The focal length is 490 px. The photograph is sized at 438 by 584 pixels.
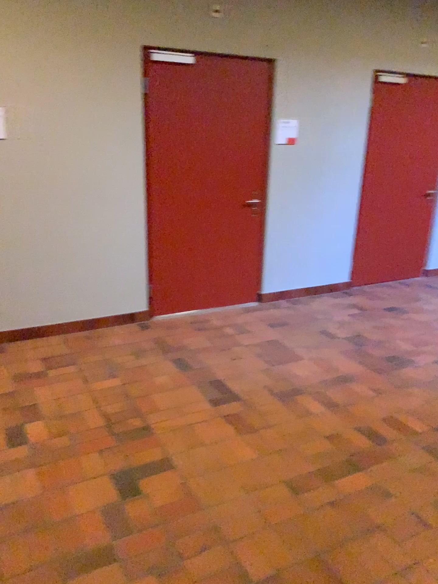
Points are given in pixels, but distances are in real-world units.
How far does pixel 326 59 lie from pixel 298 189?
115cm

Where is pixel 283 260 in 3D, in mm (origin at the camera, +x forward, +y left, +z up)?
(4785, -638, 251)

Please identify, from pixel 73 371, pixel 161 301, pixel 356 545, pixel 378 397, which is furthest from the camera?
pixel 161 301

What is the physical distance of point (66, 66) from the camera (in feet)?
11.2

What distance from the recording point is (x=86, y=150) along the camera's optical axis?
3643 mm

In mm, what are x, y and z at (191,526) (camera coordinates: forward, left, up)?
(2018, 110, -1003)

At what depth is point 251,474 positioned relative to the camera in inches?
91.8

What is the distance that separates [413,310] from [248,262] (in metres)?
1.62

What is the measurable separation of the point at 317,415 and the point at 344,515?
792 mm

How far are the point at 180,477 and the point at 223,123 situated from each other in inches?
116

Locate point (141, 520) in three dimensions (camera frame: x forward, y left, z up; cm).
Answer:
(204, 32, -99)

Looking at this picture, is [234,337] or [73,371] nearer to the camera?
[73,371]

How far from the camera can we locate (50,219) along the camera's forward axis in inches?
144

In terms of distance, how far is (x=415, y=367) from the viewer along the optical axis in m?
3.47

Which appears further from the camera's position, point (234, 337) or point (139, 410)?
point (234, 337)

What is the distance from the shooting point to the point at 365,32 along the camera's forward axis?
4.30m

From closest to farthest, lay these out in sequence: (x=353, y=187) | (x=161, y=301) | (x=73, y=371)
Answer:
(x=73, y=371) → (x=161, y=301) → (x=353, y=187)

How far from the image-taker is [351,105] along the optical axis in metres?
4.51

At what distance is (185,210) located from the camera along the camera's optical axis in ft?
13.8

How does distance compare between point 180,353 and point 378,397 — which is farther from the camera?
point 180,353

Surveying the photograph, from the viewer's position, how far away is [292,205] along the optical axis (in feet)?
15.3

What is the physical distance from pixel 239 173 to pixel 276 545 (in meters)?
3.15

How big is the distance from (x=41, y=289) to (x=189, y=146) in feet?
5.50
